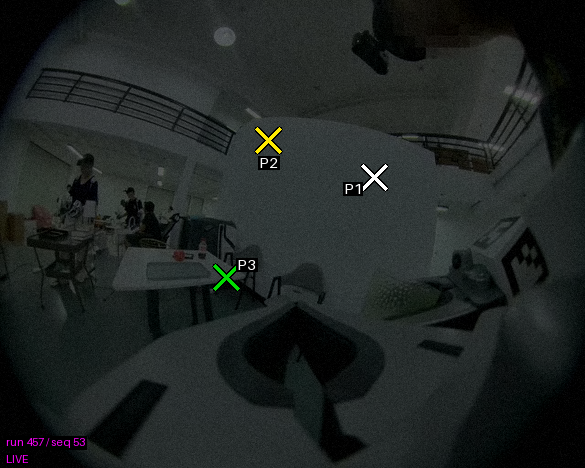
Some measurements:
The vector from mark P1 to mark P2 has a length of 1996 mm.
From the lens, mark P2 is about 2215 mm away.
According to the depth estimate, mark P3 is 744 mm from the camera.
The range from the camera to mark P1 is 1188 mm.
